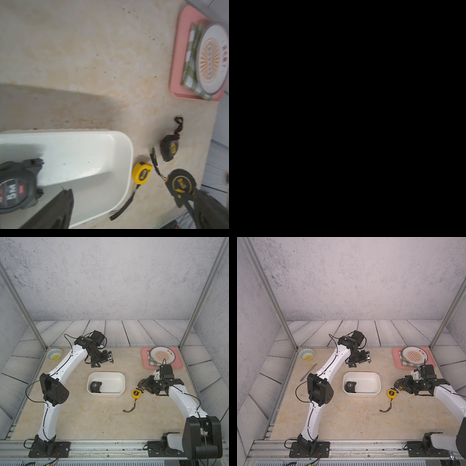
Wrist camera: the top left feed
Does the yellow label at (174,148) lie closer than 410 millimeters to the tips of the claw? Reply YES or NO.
YES
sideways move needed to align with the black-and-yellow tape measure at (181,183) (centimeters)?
12.1 centimeters right
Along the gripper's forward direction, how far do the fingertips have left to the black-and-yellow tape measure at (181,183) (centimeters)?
13.9 centimeters
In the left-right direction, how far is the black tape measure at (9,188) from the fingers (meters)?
0.174 meters left
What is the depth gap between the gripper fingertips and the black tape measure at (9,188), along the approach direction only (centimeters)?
6.4 centimeters
